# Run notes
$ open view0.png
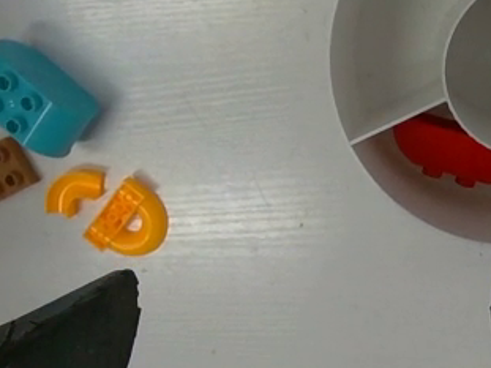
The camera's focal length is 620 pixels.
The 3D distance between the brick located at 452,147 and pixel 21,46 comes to 0.24 m.
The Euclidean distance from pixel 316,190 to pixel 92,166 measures 0.14 m.
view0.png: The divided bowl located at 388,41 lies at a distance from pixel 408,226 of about 0.11 m.
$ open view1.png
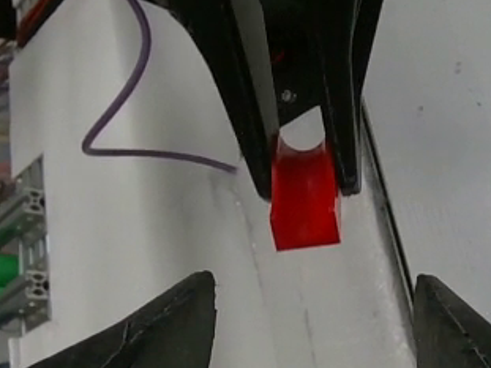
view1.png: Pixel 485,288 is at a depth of 0.39 m.
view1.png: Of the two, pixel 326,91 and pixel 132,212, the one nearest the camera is pixel 326,91.
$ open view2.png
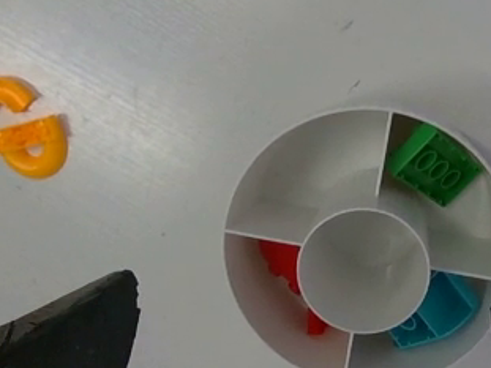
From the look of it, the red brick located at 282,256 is 0.35 m from the camera.
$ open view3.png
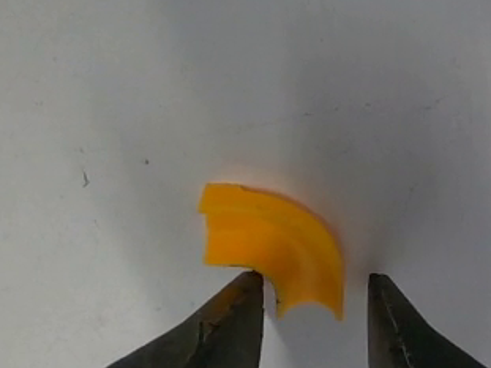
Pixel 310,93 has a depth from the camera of 0.12 m.
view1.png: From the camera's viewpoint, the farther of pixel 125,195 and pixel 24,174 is pixel 24,174.
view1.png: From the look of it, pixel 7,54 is 2.25 m from the camera.
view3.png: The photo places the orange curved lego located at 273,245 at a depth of 0.14 m.
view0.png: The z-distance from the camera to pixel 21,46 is 0.36 m.
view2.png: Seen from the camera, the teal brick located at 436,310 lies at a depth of 0.32 m.
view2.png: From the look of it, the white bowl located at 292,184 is 0.38 m from the camera.
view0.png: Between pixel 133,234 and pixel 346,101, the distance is 0.19 m.
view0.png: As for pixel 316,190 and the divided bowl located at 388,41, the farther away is pixel 316,190.
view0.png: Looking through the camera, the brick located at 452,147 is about 0.27 m away.
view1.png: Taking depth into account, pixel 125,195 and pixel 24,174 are 0.27 m apart.
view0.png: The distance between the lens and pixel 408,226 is 0.34 m.
